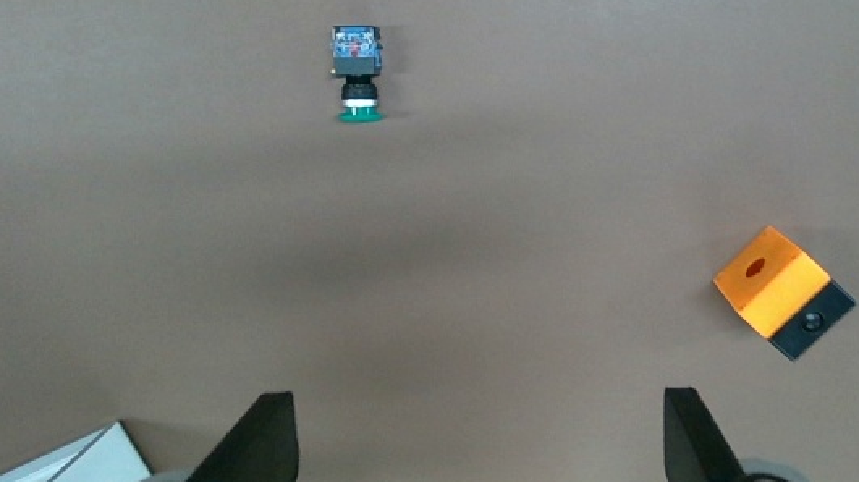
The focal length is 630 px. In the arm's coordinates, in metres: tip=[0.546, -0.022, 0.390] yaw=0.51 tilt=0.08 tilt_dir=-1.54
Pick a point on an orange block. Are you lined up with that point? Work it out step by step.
Orange block: pixel (780, 288)
Spot straight below the gripper: (522, 156)
Gap right in the image ≈ 0.203 m
Gap up in the image ≈ -0.095 m
Image right, in the arm's axes = (cos(yaw), sin(yaw)) = (cos(0.51), sin(0.51)) = (0.873, 0.488)
Image up, in the arm's axes = (-sin(yaw), cos(yaw)) = (-0.488, 0.873)
Move = gap right × image right + gap up × image up = 0.203 × (0.873, 0.488) + (-0.095) × (-0.488, 0.873) = (0.224, 0.016) m
Goal = tip + move = (0.546, -0.022) + (0.224, 0.016) = (0.770, -0.006) m
Distance to move = √(0.224² + 0.016²) = 0.225 m
Lined up (within 0.02 m)? 0.225 ≥ 0.02, so no
